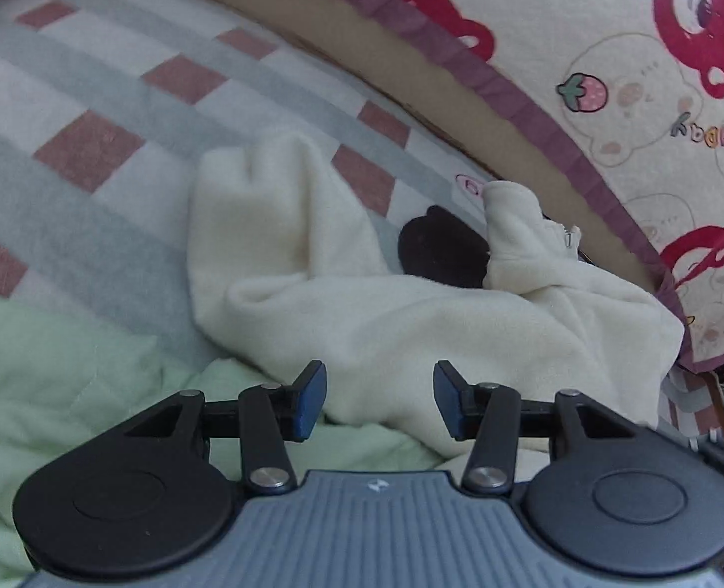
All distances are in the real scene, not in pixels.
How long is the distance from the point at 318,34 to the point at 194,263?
383 mm

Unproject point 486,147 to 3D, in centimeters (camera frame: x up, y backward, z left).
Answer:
(21.0, -49.1, -17.6)

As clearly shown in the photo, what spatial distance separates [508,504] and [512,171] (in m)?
0.541

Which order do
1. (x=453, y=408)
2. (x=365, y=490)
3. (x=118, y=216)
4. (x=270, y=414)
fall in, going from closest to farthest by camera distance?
(x=365, y=490) → (x=270, y=414) → (x=453, y=408) → (x=118, y=216)

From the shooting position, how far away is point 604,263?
57.9cm

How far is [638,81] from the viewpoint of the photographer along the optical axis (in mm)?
342

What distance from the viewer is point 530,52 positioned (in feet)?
1.214

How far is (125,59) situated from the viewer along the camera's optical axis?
0.276 m

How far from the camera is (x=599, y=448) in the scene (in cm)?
6.3

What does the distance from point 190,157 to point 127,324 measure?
15.3cm

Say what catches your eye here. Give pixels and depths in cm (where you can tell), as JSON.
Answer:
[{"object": "zipper", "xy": [569, 236]}, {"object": "purple ruffle", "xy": [549, 139], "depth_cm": 45.2}, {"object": "cream fleece jacket", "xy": [422, 314]}, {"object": "light green garment", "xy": [72, 384]}]

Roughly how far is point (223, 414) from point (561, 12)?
51.9cm

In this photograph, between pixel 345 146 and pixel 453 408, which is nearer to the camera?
pixel 453 408

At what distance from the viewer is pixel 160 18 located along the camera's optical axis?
33.2 cm

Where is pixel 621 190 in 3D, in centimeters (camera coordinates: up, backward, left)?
(16.0, -47.1, -40.2)

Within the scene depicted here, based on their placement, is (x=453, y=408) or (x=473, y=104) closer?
(x=453, y=408)

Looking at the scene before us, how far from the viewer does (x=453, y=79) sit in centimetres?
42.7

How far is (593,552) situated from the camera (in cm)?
3.8
